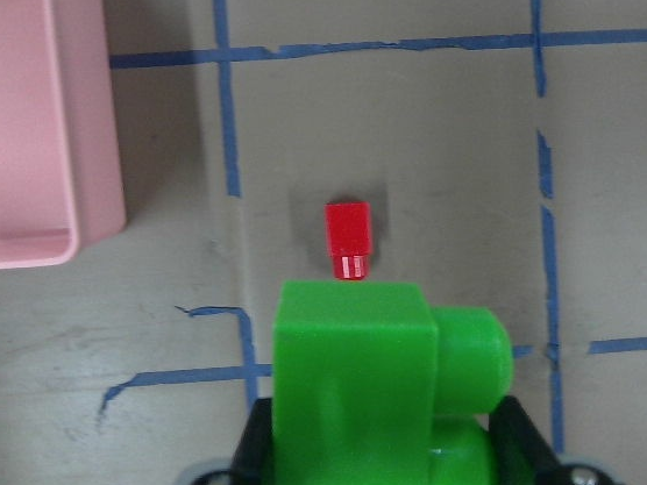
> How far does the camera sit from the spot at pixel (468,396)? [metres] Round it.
0.14 m
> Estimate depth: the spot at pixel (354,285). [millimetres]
149 mm
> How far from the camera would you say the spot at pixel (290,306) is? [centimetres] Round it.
14 cm
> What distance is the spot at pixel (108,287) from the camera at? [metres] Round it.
0.41 m
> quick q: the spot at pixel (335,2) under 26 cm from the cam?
no
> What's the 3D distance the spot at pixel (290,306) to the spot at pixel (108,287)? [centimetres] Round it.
32 cm
